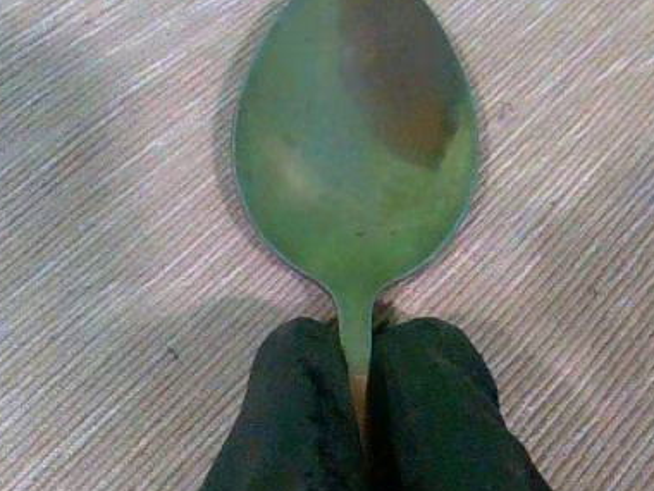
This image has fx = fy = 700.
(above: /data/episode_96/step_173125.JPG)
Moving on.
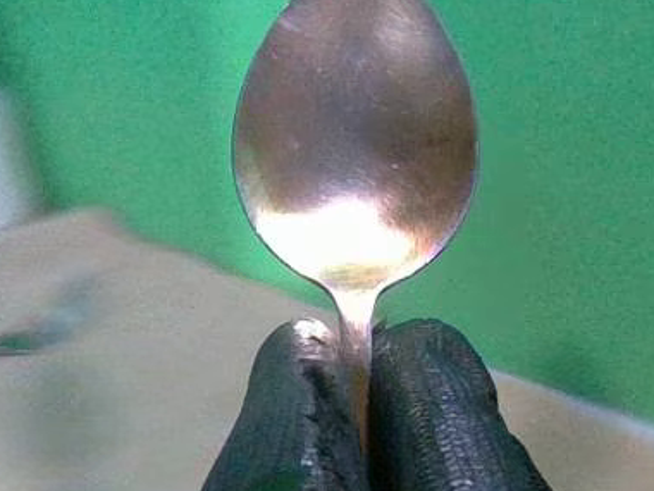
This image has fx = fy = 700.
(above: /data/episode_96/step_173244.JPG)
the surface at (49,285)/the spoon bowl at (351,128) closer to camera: The spoon bowl at (351,128)
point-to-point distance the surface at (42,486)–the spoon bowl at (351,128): 0.232 m
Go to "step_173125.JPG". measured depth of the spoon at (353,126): 0.120 m
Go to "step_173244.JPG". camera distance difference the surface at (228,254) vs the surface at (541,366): 0.098 m
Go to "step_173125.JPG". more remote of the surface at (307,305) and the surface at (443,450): The surface at (307,305)
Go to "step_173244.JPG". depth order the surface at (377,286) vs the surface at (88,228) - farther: The surface at (88,228)
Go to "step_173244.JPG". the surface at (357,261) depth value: 0.107 m
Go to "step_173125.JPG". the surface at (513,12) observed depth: 0.137 m
